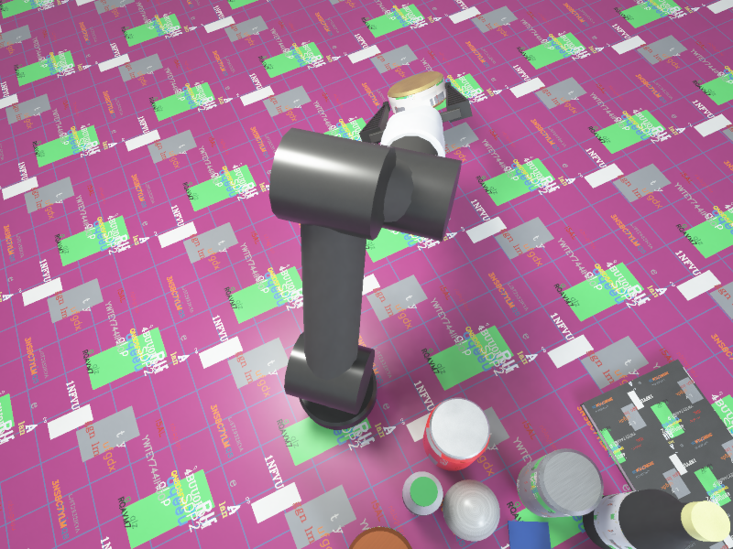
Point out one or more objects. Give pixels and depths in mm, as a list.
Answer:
- ball [471, 510]: 586 mm
- can [418, 91]: 727 mm
- jar [455, 434]: 579 mm

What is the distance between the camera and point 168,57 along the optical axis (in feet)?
3.380

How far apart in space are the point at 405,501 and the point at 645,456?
0.313 metres

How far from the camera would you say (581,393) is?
0.701 metres

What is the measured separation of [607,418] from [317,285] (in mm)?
437

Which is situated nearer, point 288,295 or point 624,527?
point 624,527

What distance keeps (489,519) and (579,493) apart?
10.7 cm

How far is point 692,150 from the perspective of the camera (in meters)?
0.864

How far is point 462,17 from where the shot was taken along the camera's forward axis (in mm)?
1033

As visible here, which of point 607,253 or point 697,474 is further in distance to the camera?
point 607,253

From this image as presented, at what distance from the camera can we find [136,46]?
104.9 centimetres

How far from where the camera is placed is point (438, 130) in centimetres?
58.1

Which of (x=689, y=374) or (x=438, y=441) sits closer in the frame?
(x=438, y=441)

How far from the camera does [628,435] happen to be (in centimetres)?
66.2

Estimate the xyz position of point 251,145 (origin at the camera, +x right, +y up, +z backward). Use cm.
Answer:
(-20.4, 23.0, -92.1)

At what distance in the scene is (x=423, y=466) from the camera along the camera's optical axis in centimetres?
67.1

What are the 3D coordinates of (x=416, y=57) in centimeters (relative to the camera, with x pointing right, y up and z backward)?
(9.5, 41.6, -99.3)

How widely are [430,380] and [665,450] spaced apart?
304 millimetres
